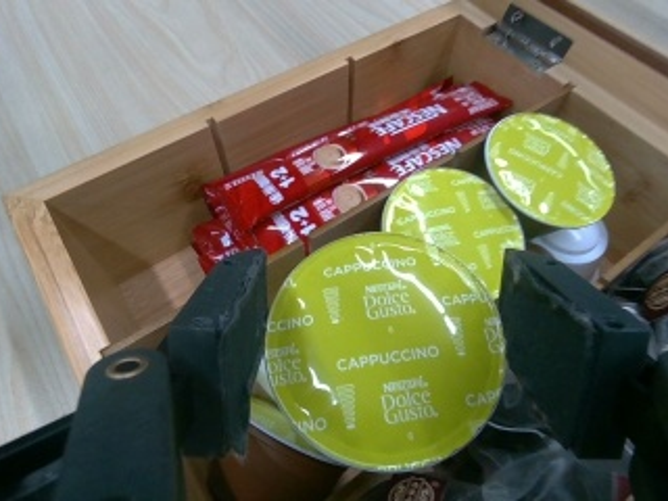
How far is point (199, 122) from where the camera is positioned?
0.184 metres

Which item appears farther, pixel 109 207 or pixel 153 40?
pixel 153 40

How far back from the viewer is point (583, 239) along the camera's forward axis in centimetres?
18.7

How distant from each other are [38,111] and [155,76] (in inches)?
3.04

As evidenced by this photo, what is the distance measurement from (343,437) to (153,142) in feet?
0.464

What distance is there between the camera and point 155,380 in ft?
0.201

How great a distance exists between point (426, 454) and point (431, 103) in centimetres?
17.4

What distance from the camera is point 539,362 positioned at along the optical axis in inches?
3.15

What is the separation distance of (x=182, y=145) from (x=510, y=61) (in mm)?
155

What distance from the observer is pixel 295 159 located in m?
0.197

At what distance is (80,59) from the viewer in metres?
0.324

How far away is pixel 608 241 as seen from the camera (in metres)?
0.212

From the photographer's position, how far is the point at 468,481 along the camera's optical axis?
0.147 meters

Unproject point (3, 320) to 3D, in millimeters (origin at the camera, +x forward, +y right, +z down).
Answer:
(220, -159, 34)

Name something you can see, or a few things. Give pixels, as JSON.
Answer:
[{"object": "green cappuccino capsule", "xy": [383, 362]}]

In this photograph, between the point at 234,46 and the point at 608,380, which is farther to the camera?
the point at 234,46

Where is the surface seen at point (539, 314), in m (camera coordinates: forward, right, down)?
(0.080, 0.037, 0.011)

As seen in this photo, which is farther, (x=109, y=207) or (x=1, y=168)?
(x=1, y=168)
